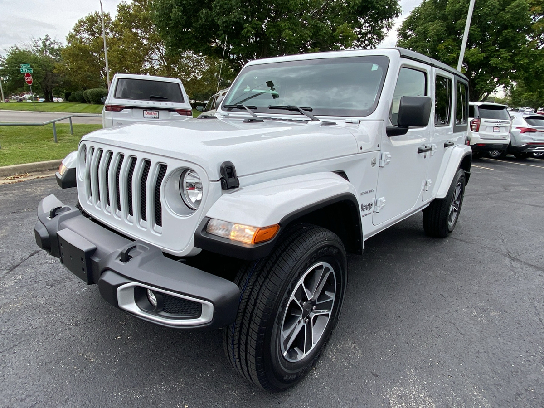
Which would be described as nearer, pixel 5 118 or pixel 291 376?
pixel 291 376

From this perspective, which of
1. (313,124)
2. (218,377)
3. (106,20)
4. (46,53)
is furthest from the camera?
(46,53)

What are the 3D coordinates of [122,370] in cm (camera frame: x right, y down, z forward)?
(-86, 96, 206)

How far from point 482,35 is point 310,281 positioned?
65.5 feet

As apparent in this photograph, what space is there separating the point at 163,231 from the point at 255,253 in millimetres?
547

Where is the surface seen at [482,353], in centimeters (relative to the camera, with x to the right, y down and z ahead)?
(137, 98, 239)

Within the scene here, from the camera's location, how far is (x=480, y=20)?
17048mm

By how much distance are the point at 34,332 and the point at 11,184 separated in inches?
188

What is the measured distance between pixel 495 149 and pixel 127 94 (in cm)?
1070

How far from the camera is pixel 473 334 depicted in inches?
102

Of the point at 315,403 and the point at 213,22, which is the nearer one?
the point at 315,403

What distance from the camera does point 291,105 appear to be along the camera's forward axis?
2.84 meters

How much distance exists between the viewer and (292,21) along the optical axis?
12903 mm

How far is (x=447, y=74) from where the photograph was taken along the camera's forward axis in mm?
3841

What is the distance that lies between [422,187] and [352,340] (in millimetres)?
1742

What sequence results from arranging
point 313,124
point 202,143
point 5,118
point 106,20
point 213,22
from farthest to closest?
1. point 106,20
2. point 5,118
3. point 213,22
4. point 313,124
5. point 202,143

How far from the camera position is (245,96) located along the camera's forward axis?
3.20 metres

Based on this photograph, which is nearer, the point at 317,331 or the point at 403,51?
the point at 317,331

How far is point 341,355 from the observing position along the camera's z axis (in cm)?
229

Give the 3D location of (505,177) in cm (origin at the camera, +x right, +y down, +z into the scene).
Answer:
(602, -68, 944)

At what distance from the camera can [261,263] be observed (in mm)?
1735

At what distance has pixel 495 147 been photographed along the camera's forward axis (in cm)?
1121

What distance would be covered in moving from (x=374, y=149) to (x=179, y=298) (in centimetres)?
170
